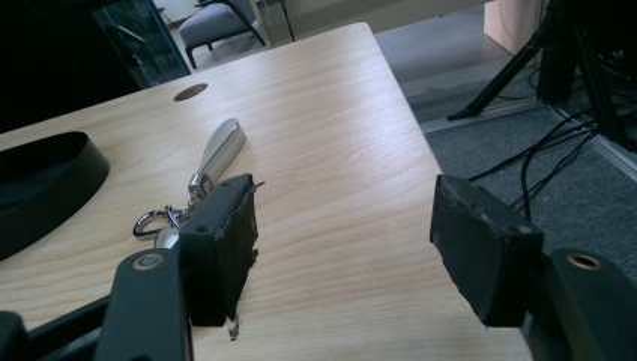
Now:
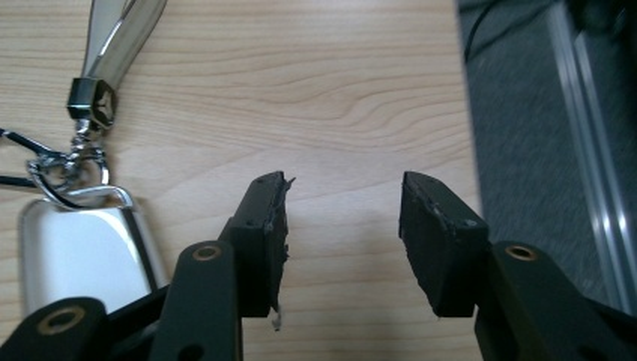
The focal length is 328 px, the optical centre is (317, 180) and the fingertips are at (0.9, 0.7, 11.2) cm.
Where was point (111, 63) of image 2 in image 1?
[214, 167]
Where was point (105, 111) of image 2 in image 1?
[206, 189]
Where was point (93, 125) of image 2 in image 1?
[200, 196]
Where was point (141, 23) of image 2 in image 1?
[231, 150]
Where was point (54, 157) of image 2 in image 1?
[177, 215]
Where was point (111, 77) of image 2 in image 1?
[212, 175]
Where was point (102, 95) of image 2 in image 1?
[206, 181]
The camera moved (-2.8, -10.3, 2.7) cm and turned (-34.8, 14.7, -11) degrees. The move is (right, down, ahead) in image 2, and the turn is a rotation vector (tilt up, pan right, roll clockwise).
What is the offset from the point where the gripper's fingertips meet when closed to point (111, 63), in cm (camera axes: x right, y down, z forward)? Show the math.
In image 1: (214, 167)
Lens distortion: small
With the camera's turn undone = (214, 167) rotated by (34.8, -14.7, 11) degrees = (90, -134)
Parallax in y = -134 − 63 = -197 px
Pixels from centre = -134 − 180 = -314 px
Depth = (focal length × move down − pixels from centre × move ahead) / parallax = (328 × (-10.3) − (-314) × 2.7) / (-197) = (-3378.4 − (-847.8)) / (-197) = -2530.6 / (-197) = 12.8 cm
Right of the camera = (x − centre x) × depth / focal length = (111 − 317) × 12.8 / 328 = -8.0 cm
Down from the camera = (y − centre y) × depth / focal length = (63 − 180) × 12.8 / 328 = -4.6 cm
From the fingertips = (right, down, depth) − fingertips = (-8.0, -4.6, 12.8) − (0.9, 0.7, 11.2) = (-8.9, -5.3, 1.6) cm
Between the fingers? no
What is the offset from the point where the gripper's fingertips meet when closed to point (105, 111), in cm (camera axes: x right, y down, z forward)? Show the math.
In image 1: (206, 189)
Lens distortion: small
With the camera's turn undone = (206, 189) rotated by (34.8, -14.7, 11) degrees = (81, -97)
Parallax in y = -97 − 111 = -208 px
Pixels from centre = -97 − 180 = -277 px
Depth = (focal length × move down − pixels from centre × move ahead) / parallax = (328 × (-10.3) − (-277) × 2.7) / (-208) = (-3378.4 − (-747.9)) / (-208) = -2630.5 / (-208) = 12.6 cm
Right of the camera = (x − centre x) × depth / focal length = (105 − 317) × 12.6 / 328 = -8.1 cm
Down from the camera = (y − centre y) × depth / focal length = (111 − 180) × 12.6 / 328 = -2.7 cm
From the fingertips = (right, down, depth) − fingertips = (-8.1, -2.7, 12.6) − (0.9, 0.7, 11.2) = (-9.0, -3.4, 1.4) cm
Between the fingers? no
